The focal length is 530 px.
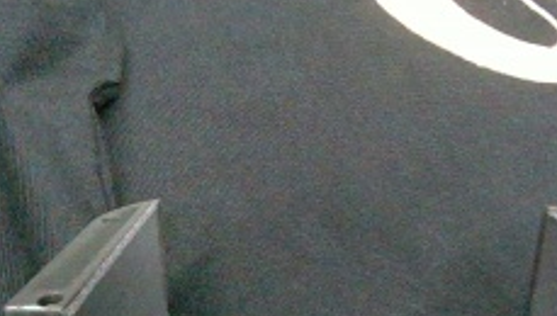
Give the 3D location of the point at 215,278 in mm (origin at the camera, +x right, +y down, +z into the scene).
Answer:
(-13, 24, 105)

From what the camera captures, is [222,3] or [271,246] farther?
[222,3]

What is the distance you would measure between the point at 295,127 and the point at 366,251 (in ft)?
0.115

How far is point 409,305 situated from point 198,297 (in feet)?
0.138

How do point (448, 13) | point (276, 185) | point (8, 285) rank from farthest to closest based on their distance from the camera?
point (448, 13), point (276, 185), point (8, 285)

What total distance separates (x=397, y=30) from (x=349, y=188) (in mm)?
53

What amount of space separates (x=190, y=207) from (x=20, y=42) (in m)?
0.058

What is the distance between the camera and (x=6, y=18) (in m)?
0.128

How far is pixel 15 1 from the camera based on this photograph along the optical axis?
12.9cm

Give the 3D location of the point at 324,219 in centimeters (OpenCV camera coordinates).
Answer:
(1.0, 1.3, 11.3)

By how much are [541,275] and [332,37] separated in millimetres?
83

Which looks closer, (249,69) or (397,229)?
(397,229)

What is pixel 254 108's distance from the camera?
13.0 cm

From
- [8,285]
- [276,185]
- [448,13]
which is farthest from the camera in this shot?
[448,13]

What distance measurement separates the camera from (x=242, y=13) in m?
0.148

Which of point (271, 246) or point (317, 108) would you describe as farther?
point (317, 108)

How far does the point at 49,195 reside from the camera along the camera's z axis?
11.0cm

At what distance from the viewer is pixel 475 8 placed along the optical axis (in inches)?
5.92

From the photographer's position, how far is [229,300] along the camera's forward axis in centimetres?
10.3

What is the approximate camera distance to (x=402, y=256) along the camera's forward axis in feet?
0.355

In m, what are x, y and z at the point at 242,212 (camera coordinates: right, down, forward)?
(-0.008, 0.012, 0.114)

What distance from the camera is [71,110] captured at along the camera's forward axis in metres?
0.123

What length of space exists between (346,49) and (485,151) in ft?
0.146
